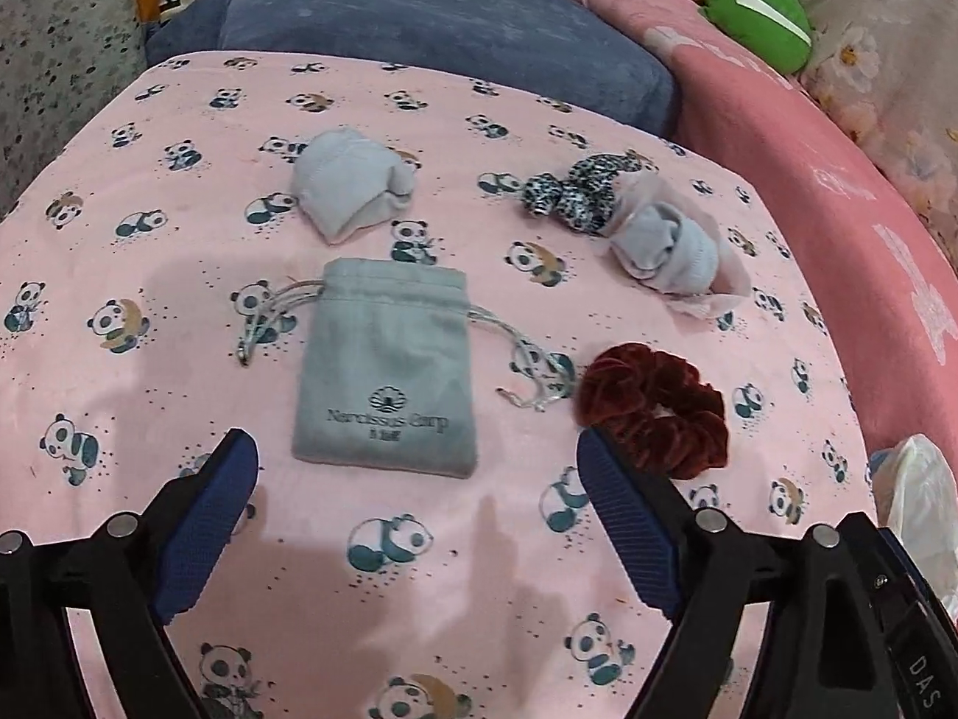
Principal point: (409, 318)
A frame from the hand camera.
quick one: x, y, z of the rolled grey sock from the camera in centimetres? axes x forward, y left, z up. (22.4, 3.3, 6.0)
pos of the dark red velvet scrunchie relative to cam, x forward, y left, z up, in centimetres (18.4, -10.9, -4.9)
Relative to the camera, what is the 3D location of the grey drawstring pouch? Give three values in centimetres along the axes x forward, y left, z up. (19.0, 1.1, -2.8)
